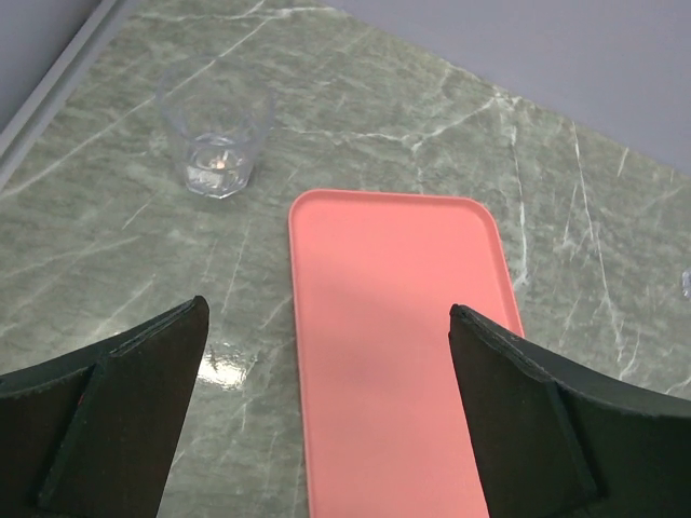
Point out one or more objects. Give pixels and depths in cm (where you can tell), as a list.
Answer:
- bench (561,183): 51.7 cm
- tray (400,357): 37.0 cm
- clear glasses (214,130)

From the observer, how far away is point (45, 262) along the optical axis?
31.6 centimetres

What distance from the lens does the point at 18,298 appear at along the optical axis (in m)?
0.302

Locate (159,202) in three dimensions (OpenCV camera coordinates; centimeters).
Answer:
(-15.7, -5.0, 35.8)

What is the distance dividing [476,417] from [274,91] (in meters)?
0.402

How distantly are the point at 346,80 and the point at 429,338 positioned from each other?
296 mm

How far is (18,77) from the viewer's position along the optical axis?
373 mm

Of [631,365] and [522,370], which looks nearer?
[522,370]

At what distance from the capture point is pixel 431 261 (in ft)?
1.361

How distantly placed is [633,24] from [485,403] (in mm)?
528

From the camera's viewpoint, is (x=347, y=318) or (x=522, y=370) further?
(x=347, y=318)

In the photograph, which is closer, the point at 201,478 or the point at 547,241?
the point at 201,478

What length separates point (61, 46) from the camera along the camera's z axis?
413 mm

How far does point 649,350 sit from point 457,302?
0.244 metres

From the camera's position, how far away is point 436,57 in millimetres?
531

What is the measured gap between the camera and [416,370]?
1.214 feet

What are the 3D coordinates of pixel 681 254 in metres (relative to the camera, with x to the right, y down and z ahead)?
(0.435, -0.010, 0.539)

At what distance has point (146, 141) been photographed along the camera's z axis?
0.375 m
